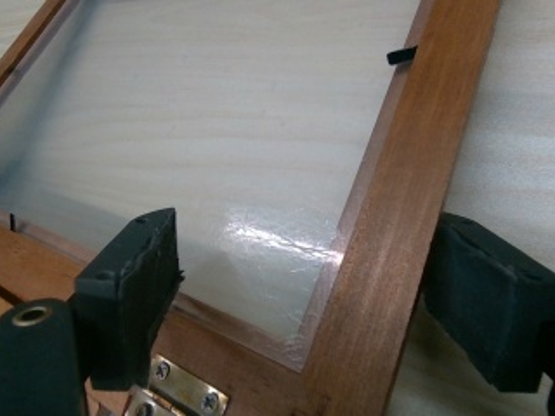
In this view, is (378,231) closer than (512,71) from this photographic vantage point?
Yes

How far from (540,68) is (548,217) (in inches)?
1.94

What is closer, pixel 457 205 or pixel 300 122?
pixel 457 205

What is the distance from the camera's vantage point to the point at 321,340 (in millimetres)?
79

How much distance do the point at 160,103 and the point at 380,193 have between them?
14.1 centimetres

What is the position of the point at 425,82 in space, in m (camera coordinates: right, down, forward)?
(0.039, -0.033, 0.100)

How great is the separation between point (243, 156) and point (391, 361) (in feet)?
0.362

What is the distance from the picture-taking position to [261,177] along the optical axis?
154 millimetres

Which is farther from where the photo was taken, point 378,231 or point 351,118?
point 351,118

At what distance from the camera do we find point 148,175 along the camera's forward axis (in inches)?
7.14

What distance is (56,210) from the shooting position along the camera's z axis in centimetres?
20.3

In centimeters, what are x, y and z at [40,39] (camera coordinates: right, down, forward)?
(-14.3, -10.2, 22.2)

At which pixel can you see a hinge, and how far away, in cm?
[182, 390], 8.4 cm

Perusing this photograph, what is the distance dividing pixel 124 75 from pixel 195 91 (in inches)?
2.27

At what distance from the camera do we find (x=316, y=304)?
0.111 m

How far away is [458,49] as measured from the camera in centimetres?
10.0

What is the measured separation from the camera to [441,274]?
8.4 centimetres

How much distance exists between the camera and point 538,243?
11.0 centimetres
